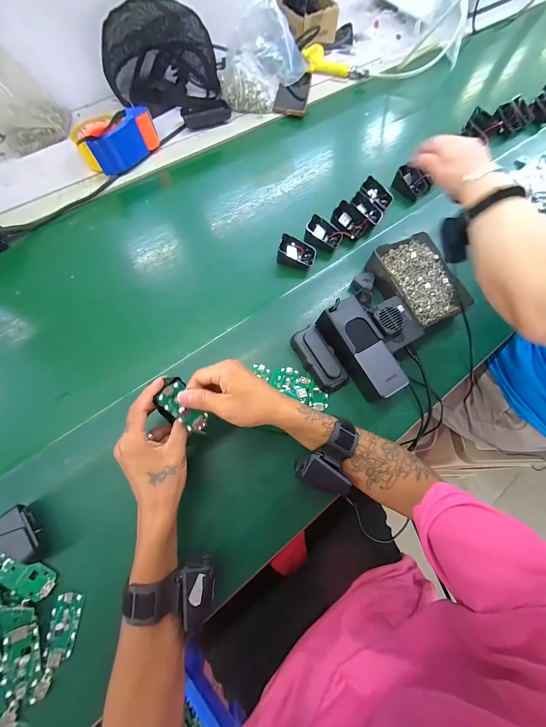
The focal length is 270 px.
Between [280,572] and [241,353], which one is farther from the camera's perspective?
[280,572]

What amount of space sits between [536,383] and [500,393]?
0.06 metres

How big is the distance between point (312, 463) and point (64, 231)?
597 mm

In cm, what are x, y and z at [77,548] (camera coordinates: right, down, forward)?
(-24.2, 22.8, 32.8)

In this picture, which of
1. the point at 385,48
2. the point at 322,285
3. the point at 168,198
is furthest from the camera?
the point at 385,48

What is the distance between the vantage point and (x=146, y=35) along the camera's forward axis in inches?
21.58

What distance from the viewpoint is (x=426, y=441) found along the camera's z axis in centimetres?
75.3

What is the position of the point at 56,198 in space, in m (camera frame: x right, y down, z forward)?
(-0.434, -0.331, 0.531)

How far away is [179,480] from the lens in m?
0.30

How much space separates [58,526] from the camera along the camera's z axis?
32.6 cm

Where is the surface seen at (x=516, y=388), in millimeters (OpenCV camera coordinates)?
(460, 47, 502)

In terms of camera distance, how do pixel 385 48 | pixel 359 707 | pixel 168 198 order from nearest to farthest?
pixel 359 707 < pixel 168 198 < pixel 385 48

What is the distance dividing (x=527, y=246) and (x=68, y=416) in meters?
0.83

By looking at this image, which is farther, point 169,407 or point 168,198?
point 168,198

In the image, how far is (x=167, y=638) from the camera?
0.27 m

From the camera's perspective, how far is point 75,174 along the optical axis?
554mm

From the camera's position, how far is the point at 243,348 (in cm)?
43.5

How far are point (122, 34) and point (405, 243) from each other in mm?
695

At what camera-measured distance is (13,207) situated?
1.718 feet

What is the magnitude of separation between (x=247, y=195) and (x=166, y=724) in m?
0.76

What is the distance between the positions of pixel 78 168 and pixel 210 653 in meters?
0.95

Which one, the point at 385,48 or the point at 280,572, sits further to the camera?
the point at 385,48

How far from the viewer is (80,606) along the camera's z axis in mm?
312
